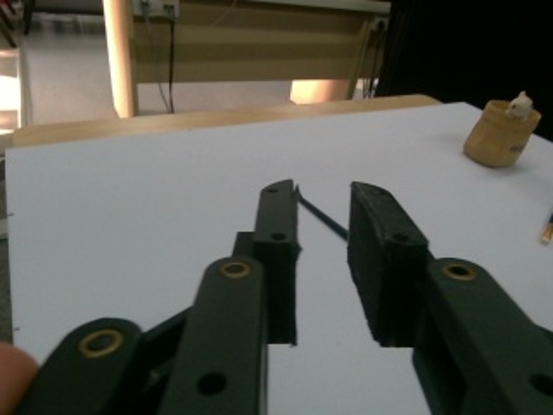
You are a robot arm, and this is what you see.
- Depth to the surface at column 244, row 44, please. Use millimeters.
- About 1707 millimeters from the camera.
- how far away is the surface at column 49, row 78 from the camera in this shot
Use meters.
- Roughly 2.370 meters.
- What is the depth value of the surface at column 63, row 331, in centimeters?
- The surface at column 63, row 331 sits about 23.9 centimeters away.
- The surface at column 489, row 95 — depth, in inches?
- Maybe 50.1 inches.
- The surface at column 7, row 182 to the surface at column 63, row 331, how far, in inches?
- I get 7.8 inches.
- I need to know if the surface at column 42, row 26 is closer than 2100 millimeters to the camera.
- No.
